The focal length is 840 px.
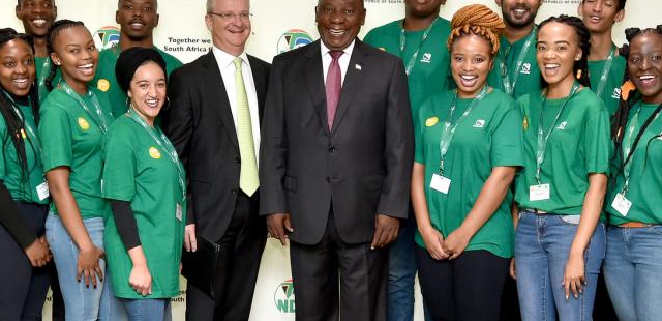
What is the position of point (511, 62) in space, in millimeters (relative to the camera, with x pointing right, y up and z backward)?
(802, 434, -3769)

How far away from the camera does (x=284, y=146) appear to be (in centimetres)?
346

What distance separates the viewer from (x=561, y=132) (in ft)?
10.2

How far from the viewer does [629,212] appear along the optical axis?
305cm

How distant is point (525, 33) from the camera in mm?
3835

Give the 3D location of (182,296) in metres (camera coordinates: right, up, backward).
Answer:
(-0.79, -0.73, -4.42)

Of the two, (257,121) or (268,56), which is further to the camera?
(268,56)

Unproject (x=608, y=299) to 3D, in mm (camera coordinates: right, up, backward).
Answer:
(1293, -649, -3910)

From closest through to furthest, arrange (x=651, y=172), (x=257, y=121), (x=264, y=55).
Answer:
(x=651, y=172) < (x=257, y=121) < (x=264, y=55)

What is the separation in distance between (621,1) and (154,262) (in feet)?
7.64

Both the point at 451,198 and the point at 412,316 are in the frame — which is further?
the point at 412,316

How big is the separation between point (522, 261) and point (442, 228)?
13.1 inches

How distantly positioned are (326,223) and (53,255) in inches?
43.7

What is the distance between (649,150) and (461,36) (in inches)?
31.7

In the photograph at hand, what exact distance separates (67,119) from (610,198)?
6.84 ft

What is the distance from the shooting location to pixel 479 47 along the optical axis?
3.22 metres

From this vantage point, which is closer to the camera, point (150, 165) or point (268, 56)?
point (150, 165)

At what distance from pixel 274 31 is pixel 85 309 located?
1.77 m

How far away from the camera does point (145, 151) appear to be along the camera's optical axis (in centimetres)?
319

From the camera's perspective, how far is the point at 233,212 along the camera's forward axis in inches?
139

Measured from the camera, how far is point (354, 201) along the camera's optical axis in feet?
11.0

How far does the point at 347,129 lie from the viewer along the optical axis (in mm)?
3343

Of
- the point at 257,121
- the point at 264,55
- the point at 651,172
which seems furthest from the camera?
the point at 264,55
